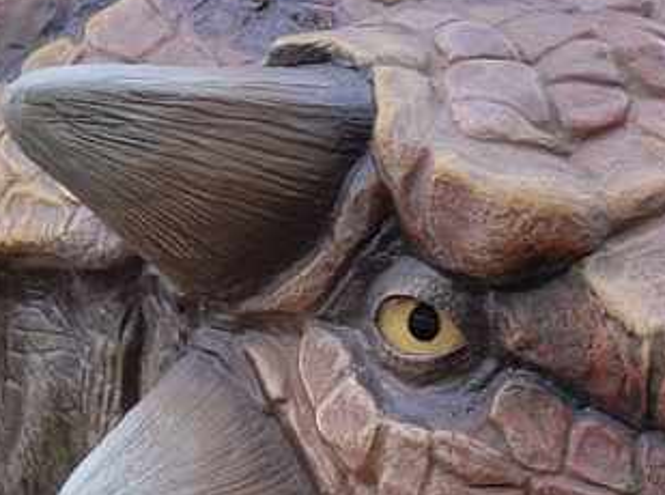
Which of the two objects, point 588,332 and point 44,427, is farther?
point 44,427

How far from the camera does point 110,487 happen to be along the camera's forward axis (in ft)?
6.67

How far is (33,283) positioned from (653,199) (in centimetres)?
74

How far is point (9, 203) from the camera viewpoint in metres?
2.31

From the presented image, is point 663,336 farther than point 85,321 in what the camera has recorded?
No

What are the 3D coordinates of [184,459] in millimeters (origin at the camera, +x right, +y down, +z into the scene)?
(-121, 172, 2035)

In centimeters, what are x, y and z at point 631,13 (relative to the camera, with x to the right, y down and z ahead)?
(24, -19, 202)

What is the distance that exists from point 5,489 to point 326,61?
2.62ft

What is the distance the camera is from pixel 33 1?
2455 mm

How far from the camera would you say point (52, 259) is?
228cm

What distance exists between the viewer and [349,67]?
2.01 m

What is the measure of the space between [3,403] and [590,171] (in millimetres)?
868

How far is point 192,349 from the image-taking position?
214cm

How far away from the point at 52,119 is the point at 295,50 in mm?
210

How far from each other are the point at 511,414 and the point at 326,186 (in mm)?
239

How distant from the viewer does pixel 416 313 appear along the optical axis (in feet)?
6.38

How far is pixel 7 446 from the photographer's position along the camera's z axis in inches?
102

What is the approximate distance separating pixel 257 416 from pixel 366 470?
131mm

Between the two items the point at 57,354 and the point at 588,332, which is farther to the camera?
the point at 57,354

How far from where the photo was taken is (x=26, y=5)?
246 centimetres

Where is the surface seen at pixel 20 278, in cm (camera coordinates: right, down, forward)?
(-30, 3, 240)
